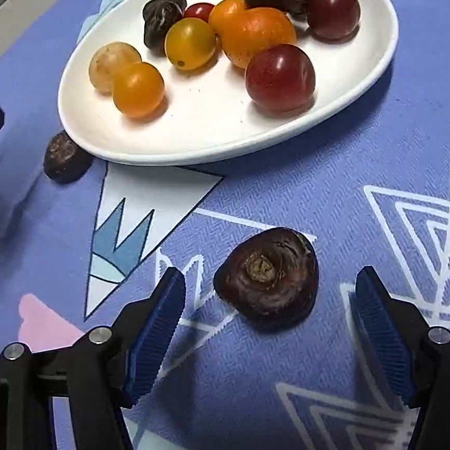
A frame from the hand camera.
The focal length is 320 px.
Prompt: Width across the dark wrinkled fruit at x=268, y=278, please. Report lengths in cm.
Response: 4.0 centimetres

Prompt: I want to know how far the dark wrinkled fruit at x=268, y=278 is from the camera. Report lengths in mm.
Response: 122 millimetres

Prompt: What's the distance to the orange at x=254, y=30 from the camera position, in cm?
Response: 17.2 centimetres

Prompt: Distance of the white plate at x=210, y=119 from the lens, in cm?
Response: 18.9 centimetres

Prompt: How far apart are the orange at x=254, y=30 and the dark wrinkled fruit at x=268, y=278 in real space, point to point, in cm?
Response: 13.8 centimetres

